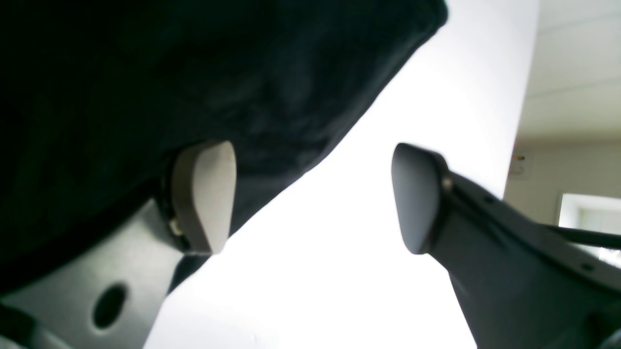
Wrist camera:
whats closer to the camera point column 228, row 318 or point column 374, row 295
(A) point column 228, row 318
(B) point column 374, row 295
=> (A)
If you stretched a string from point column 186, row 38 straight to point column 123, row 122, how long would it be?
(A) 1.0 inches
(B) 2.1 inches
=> (B)
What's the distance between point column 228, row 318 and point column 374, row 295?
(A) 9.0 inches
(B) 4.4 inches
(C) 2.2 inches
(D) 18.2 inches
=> (B)
